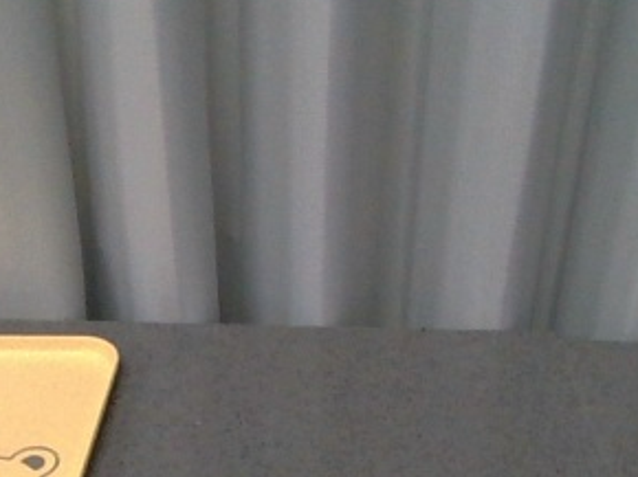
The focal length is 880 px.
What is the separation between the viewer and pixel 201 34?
25.38 inches

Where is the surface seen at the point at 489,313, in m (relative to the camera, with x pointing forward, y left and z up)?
(0.714, -0.137, -0.061)

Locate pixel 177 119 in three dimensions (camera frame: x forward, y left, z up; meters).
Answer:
(0.652, 0.105, 0.086)

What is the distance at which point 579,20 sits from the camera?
645 mm

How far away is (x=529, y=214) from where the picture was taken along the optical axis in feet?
2.245

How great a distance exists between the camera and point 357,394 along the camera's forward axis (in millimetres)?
625

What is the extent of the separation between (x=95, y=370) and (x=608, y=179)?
418 millimetres

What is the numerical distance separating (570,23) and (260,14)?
8.57 inches

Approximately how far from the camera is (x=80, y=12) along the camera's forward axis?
635 millimetres

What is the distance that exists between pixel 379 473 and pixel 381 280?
229mm

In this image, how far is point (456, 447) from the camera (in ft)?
1.865

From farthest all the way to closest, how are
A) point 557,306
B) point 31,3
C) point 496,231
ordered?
point 557,306 → point 496,231 → point 31,3

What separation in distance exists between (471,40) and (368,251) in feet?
0.607

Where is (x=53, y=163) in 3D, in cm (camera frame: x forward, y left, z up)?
(66.8, 20.2, 5.7)

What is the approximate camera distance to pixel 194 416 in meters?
0.595

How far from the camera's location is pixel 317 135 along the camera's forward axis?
2.158 ft

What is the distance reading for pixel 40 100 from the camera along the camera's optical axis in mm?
645

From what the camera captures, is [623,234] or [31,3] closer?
[31,3]

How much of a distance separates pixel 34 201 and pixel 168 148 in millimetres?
114

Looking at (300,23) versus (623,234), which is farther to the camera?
(623,234)

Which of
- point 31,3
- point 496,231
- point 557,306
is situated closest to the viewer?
point 31,3

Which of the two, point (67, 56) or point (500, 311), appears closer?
point (67, 56)

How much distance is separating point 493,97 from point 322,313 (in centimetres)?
21.3
